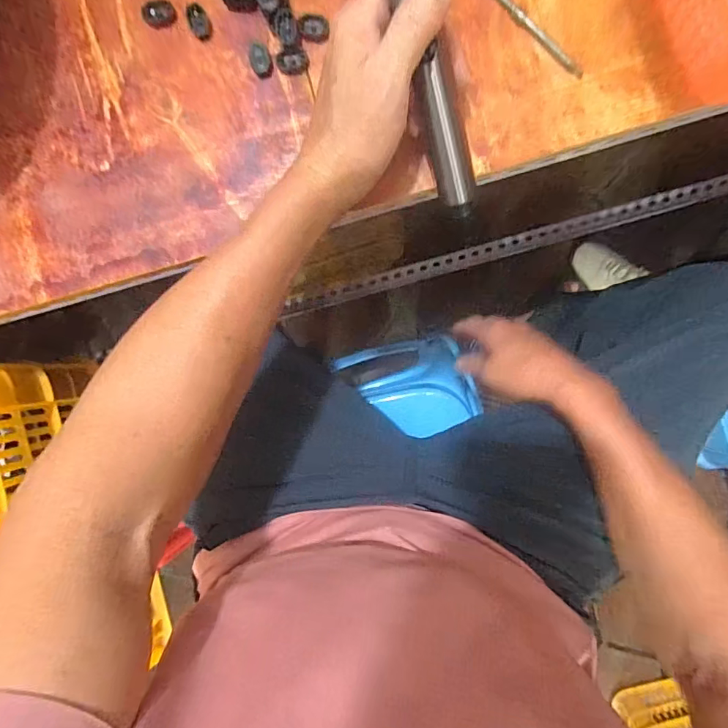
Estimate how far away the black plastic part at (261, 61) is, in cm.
32.9
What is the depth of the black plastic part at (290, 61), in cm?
32.7
